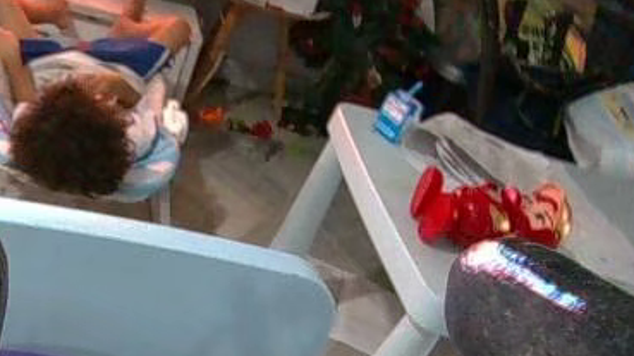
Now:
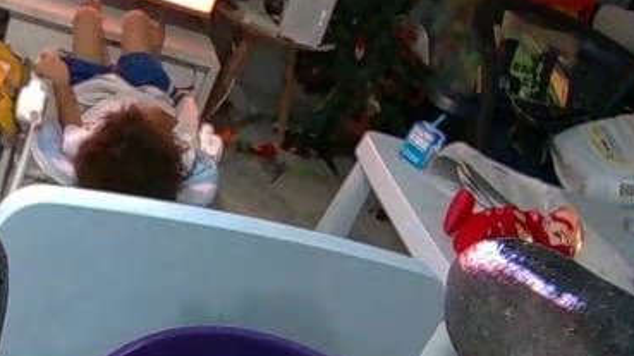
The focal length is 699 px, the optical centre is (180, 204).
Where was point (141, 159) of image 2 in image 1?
[75, 134]
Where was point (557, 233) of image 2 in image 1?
[539, 214]
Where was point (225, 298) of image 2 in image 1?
[38, 307]
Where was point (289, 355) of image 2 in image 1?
out of view
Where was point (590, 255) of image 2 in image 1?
[591, 240]
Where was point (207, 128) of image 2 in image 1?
[172, 103]
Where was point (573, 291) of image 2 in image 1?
on the gripper
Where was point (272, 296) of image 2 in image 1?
[99, 304]
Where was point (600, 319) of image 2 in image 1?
on the gripper
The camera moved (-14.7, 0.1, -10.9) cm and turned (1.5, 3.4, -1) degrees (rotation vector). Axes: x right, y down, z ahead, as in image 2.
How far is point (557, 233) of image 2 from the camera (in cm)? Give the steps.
Match in image 1: (539, 214)
Lens distortion: small
Without the rotation = (539, 214) rotated by (-1.5, -3.4, 1) degrees = (488, 238)
Parallax in x = 488 - 557 = -69 px
Pixels from centre = 488 - 180 = 308 px
Depth = (focal length * move right - pixels from centre * move ahead) / parallax = (699 * (-14.7) - 308 * (-10.9)) / (-69) = (-10275.3 - (-3357.2)) / (-69) = -6918.1 / (-69) = 100.3 cm
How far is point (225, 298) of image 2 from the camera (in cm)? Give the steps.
Match in image 1: (38, 307)
Lens distortion: small
Without the rotation = (38, 307) rotated by (-1.5, -3.4, 1) degrees = (-8, 324)
Parallax in x = -8 - 225 = -233 px
Pixels from centre = -8 - 180 = -188 px
Depth = (focal length * move right - pixels from centre * move ahead) / parallax = (699 * (-14.7) - (-188) * (-10.9)) / (-233) = (-10275.3 - 2049.2) / (-233) = -12324.5 / (-233) = 52.9 cm
